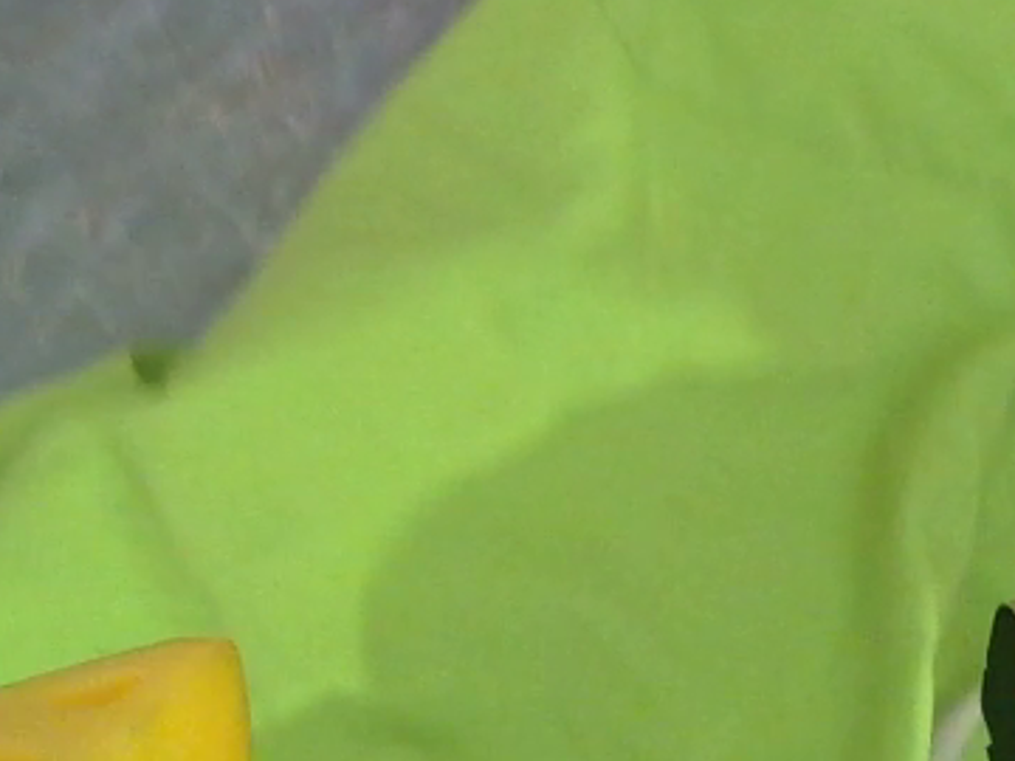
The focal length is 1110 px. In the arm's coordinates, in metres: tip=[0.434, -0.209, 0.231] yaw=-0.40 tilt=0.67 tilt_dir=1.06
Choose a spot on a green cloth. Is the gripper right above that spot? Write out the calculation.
Green cloth: at (852, 240)
Spot straight below the gripper: (559, 550)
Offset right in the picture ≈ 0.080 m
Offset up in the picture ≈ 0.080 m
Picture right, in the arm's axes = (cos(yaw), sin(yaw)) = (cos(-0.40), sin(-0.40)) = (0.921, -0.389)
Picture up, in the arm's axes = (-sin(yaw), cos(yaw)) = (0.389, 0.921)
Move = offset right × picture right + offset up × picture up = 0.080 × (0.921, -0.389) + 0.080 × (0.389, 0.921) = (0.105, 0.043) m
New position = tip + move = (0.434, -0.209) + (0.105, 0.043) = (0.539, -0.166) m
Length of the move = √(0.105² + 0.043²) = 0.113 m
Lined up (within 0.02 m)? 0.113 ≥ 0.02, so no
